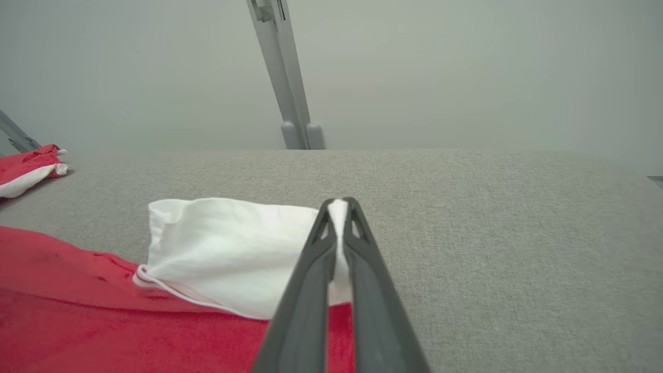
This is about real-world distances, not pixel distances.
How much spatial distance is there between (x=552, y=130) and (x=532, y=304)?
53.6cm

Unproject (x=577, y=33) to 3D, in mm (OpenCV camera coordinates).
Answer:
(431, -267, 419)

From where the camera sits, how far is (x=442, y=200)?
0.27 m

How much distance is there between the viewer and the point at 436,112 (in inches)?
22.45

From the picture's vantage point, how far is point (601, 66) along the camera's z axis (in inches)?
17.61

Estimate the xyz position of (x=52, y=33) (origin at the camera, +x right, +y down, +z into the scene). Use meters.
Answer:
(-0.675, -0.370, 0.572)

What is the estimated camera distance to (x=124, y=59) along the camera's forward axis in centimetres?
60.1

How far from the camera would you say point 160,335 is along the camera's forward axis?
0.623 feet

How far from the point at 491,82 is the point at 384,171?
36.8 cm

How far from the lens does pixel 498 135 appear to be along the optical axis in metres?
0.58

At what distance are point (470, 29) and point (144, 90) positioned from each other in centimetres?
76.9

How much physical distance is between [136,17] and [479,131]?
79.6 cm

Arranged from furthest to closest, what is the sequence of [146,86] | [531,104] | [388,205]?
[146,86]
[531,104]
[388,205]

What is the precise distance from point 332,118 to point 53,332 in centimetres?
56.7

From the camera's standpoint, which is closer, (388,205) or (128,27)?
(388,205)

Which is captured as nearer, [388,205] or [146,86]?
[388,205]

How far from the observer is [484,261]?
0.720ft

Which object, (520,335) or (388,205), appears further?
(388,205)

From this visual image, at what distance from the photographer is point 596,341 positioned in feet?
0.56

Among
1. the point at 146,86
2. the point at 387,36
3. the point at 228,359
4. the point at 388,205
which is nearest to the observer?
the point at 228,359

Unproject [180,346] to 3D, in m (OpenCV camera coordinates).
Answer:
(-0.111, 0.118, 0.184)

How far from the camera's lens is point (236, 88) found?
614 mm

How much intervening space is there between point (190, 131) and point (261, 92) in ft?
0.91
